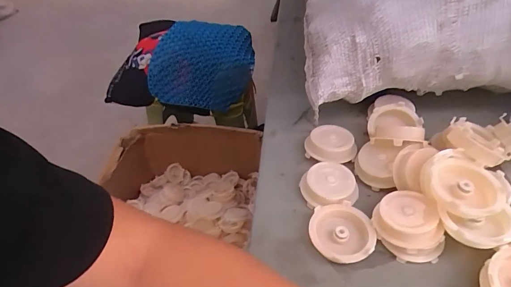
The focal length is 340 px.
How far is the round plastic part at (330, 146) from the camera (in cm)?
39.1
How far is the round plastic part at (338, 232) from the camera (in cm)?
31.5
